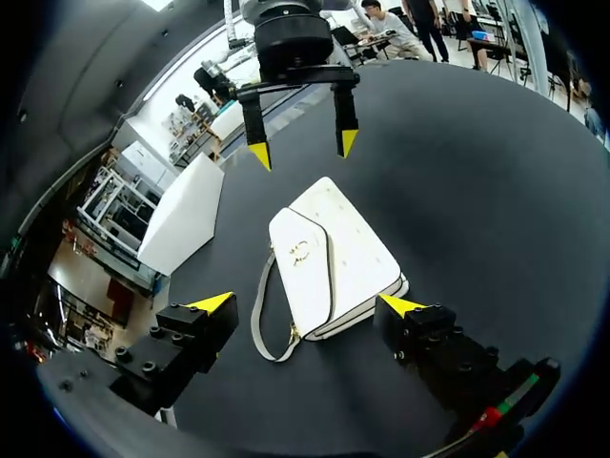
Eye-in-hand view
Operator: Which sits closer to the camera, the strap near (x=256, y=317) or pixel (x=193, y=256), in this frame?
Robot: strap near (x=256, y=317)
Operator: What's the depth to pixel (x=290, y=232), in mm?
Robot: 286
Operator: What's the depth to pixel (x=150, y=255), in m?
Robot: 0.522
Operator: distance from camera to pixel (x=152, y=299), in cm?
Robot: 274.4
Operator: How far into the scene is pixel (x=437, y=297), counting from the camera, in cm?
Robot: 18.5
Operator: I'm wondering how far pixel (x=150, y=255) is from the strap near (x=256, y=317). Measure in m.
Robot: 0.493
